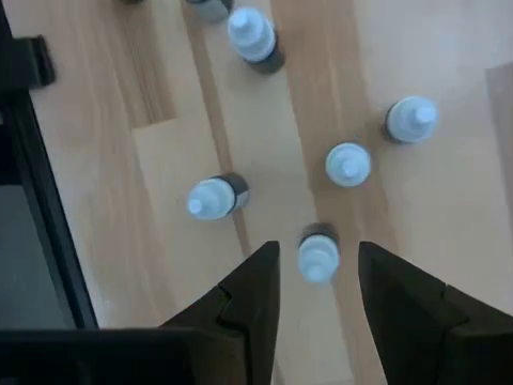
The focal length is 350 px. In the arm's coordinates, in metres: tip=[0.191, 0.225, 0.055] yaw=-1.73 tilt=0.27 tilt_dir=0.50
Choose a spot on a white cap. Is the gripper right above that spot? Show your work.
White cap: pixel (347, 159)
Going straight down, the gripper lands at: (329, 211)
Gap right in the image ≈ 0.008 m
Gap up in the image ≈ 0.028 m
Image right, in the arm's axes = (cos(yaw), sin(yaw)) = (cos(-1.73), sin(-1.73)) = (-0.159, -0.987)
Image up, in the arm's axes = (-sin(yaw), cos(yaw)) = (0.987, -0.159)
Move = gap right × image right + gap up × image up = 0.008 × (-0.159, -0.987) + 0.028 × (0.987, -0.159) = (0.026, -0.012) m
Goal = tip + move = (0.191, 0.225) + (0.026, -0.012) = (0.217, 0.213) m
Length of the move = √(0.026² + (-0.012)²) = 0.029 m
Lined up (within 0.02 m)? 0.029 ≥ 0.02, so no
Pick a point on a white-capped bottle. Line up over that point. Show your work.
White-capped bottle: pixel (412, 117)
Going straight down, the gripper lands at: (329, 211)
Gap right in the image ≈ 0.031 m
Gap up in the image ≈ 0.043 m
Image right, in the arm's axes = (cos(yaw), sin(yaw)) = (cos(-1.73), sin(-1.73)) = (-0.159, -0.987)
Image up, in the arm's axes = (-sin(yaw), cos(yaw)) = (0.987, -0.159)
Move = gap right × image right + gap up × image up = 0.031 × (-0.159, -0.987) + 0.043 × (0.987, -0.159) = (0.038, -0.037) m
Goal = tip + move = (0.191, 0.225) + (0.038, -0.037) = (0.229, 0.188) m
Length of the move = √(0.038² + (-0.037)²) = 0.053 m
Lined up already (within 0.02 m)? 0.053 ≥ 0.02, so no
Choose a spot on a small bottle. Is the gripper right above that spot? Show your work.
Small bottle: pixel (253, 36)
Going straight down, the gripper lands at: (329, 211)
Gap right in the image ≈ -0.028 m
Gap up in the image ≈ 0.073 m
Image right, in the arm's axes = (cos(yaw), sin(yaw)) = (cos(-1.73), sin(-1.73)) = (-0.159, -0.987)
Image up, in the arm's axes = (-sin(yaw), cos(yaw)) = (0.987, -0.159)
Move = gap right × image right + gap up × image up = -0.028 × (-0.159, -0.987) + 0.073 × (0.987, -0.159) = (0.077, 0.016) m
Goal = tip + move = (0.191, 0.225) + (0.077, 0.016) = (0.268, 0.241) m
Length of the move = √(0.077² + 0.016²) = 0.079 m
Lined up (within 0.02 m)? 0.079 ≥ 0.02, so no
